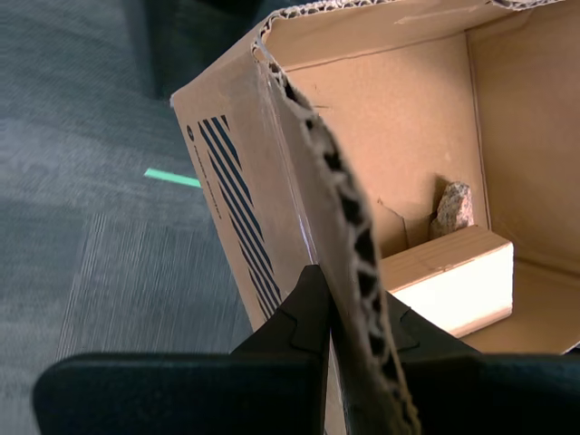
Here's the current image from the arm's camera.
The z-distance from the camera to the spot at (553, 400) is 4 centimetres.
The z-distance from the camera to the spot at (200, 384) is 4 centimetres.
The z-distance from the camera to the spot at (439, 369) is 4 centimetres.
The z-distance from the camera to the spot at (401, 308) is 8 centimetres.
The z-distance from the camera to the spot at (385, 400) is 6 centimetres.
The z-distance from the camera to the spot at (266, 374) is 3 centimetres.
